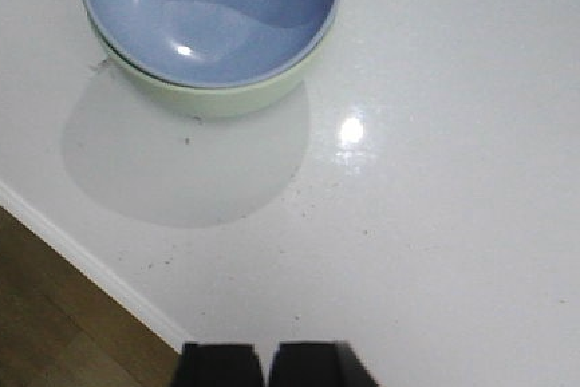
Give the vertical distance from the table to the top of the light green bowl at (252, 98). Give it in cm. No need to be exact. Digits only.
5
